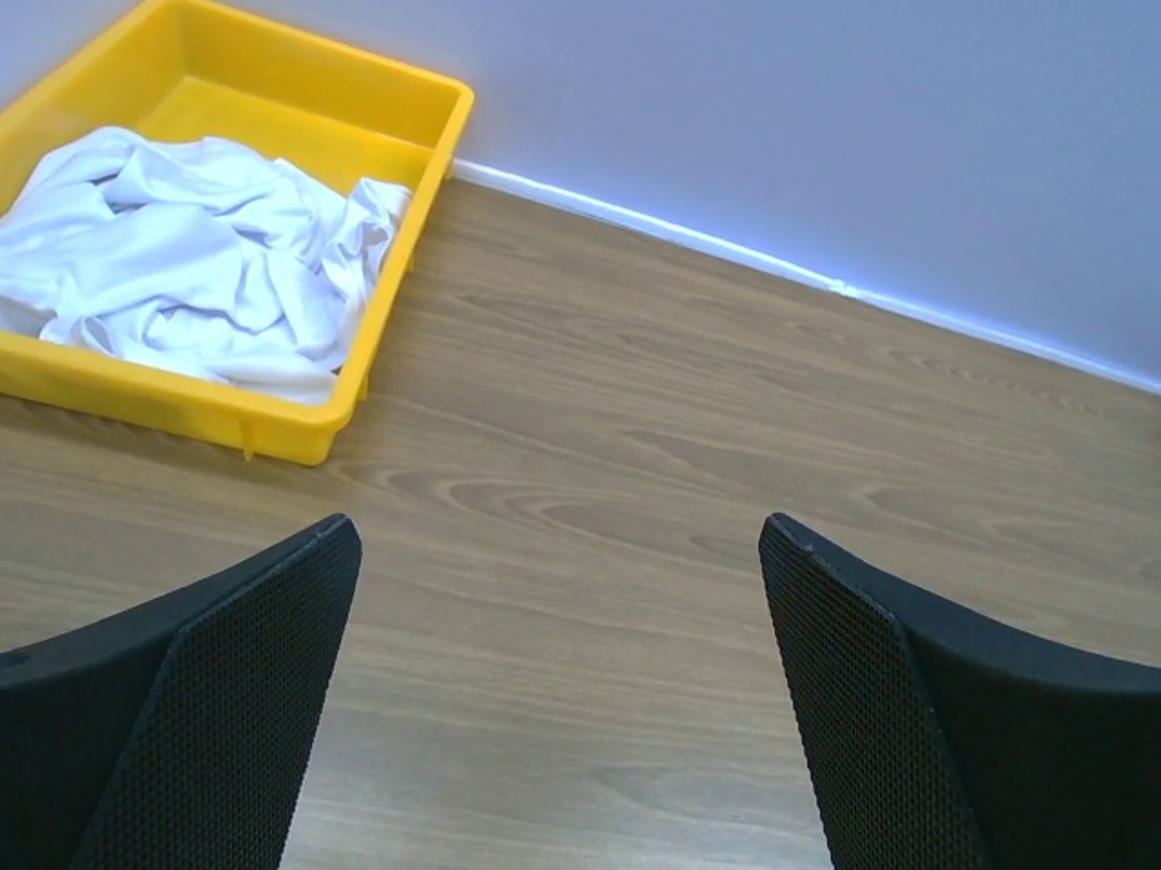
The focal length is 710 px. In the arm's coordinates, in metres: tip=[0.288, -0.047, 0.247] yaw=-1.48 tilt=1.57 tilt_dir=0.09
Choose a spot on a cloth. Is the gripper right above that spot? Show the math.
Cloth: pixel (200, 258)
Spot straight below the gripper: (424, 799)
Offset right in the image ~ -0.174 m
Offset up in the image ~ 0.268 m
Image right, in the arm's axes = (cos(yaw), sin(yaw)) = (cos(-1.48), sin(-1.48)) = (0.091, -0.996)
Image up, in the arm's axes = (-sin(yaw), cos(yaw)) = (0.996, 0.091)
Move = offset right * image right + offset up * image up = -0.174 * (0.091, -0.996) + 0.268 * (0.996, 0.091) = (0.251, 0.198) m
Target = tip + move = (0.288, -0.047) + (0.251, 0.198) = (0.539, 0.151) m
Distance to move = sqrt(0.251**2 + 0.198**2) = 0.320 m
Lined up (within 0.02 m)? 0.320 >= 0.02, so no
